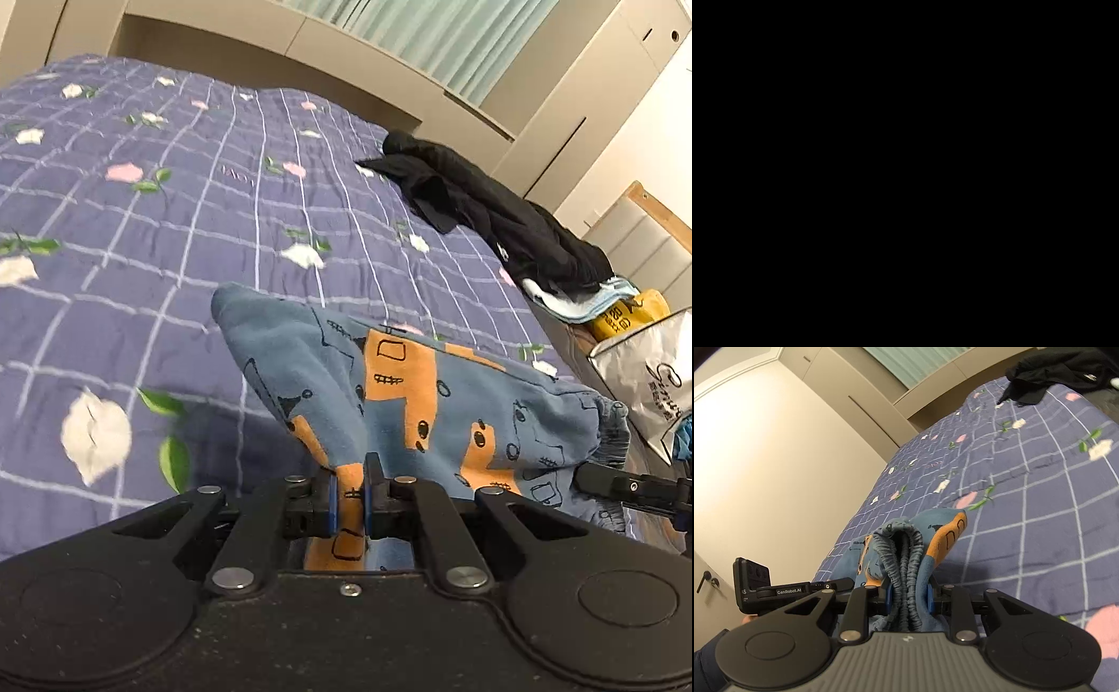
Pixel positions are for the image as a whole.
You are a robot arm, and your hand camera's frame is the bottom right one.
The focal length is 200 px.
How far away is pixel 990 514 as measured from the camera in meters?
0.25

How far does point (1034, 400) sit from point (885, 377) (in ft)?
5.87

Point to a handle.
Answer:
(705, 577)

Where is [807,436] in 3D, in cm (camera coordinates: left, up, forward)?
(92.0, 86.9, 147.3)

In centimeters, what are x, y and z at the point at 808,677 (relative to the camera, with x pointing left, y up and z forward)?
(2.6, -3.8, 3.5)

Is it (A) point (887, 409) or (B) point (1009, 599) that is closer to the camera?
(B) point (1009, 599)

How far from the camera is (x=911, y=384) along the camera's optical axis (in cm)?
166.4

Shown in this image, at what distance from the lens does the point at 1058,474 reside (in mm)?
201

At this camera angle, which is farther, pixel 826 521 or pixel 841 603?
pixel 826 521

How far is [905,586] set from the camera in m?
0.12

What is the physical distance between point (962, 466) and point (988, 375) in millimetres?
1374

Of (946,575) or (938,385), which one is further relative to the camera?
(938,385)

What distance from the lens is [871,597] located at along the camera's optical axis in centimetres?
9.4

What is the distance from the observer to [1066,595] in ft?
0.39

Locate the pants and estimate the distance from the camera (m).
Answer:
[946,530], 0.127 m

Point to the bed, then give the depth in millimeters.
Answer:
(1048, 462), 228 millimeters

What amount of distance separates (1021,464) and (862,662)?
0.33 meters

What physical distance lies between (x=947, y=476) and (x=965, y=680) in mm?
463

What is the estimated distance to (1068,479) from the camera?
0.18 m

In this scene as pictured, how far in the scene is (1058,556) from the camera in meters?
0.14
